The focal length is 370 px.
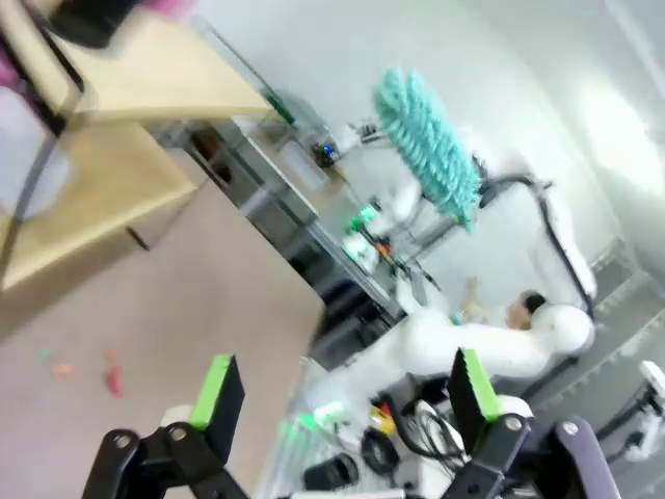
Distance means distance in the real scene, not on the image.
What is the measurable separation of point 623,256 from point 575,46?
6.253ft

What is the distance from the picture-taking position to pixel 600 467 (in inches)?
2.64

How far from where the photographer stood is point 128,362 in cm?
47.2

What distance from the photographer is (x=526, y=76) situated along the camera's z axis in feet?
8.99

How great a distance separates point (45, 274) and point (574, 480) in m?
0.61

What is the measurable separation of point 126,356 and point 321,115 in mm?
3602

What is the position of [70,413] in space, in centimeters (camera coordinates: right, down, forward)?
(-32.2, 17.2, 34.3)

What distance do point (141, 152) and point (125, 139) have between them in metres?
0.04

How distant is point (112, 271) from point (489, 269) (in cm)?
346.0

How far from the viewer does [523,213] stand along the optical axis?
326.2 cm

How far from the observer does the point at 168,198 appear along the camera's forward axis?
0.56 m

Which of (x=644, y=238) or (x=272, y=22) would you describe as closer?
(x=644, y=238)

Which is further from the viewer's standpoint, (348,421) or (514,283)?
(514,283)

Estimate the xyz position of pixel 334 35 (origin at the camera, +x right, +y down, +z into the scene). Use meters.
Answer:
(-0.057, -2.204, 3.092)

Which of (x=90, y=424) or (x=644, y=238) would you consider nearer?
(x=90, y=424)

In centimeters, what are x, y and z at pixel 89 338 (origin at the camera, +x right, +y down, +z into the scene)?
(-35.1, 9.8, 44.0)

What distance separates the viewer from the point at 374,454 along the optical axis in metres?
0.78

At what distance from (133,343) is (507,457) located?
56.0 centimetres

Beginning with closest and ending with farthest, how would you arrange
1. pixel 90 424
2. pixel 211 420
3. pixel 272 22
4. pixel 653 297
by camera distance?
1. pixel 211 420
2. pixel 90 424
3. pixel 653 297
4. pixel 272 22

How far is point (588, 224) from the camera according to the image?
299.6 centimetres

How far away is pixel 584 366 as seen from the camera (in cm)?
239.6

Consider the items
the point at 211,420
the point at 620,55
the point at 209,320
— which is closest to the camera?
the point at 211,420

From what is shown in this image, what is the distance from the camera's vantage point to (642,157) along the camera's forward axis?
197.9 centimetres
